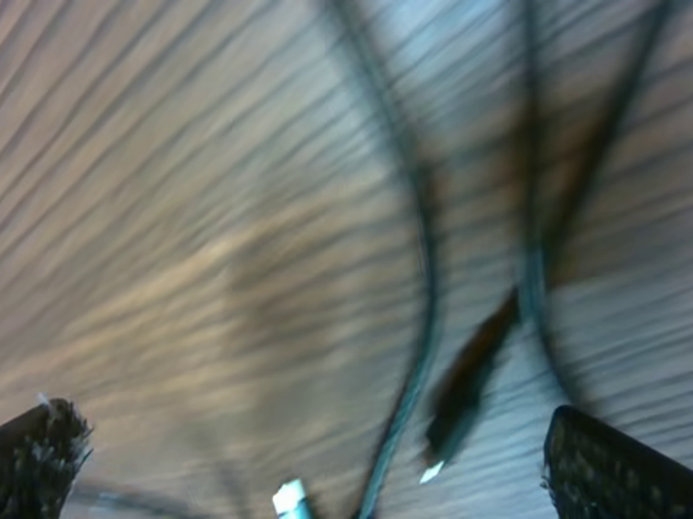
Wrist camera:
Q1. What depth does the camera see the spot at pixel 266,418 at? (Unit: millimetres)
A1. 160 millimeters

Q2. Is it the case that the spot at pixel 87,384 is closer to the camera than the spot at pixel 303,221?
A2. No

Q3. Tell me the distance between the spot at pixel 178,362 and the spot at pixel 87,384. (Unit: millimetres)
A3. 49 millimeters

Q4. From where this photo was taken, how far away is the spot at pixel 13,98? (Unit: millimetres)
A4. 146 millimeters

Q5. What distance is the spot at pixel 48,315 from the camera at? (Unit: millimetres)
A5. 174 millimeters

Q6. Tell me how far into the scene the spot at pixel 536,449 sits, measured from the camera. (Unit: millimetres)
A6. 136 millimeters

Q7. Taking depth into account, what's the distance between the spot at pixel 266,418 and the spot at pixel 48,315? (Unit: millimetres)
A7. 95 millimeters

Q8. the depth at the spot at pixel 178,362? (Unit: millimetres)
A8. 163 millimeters

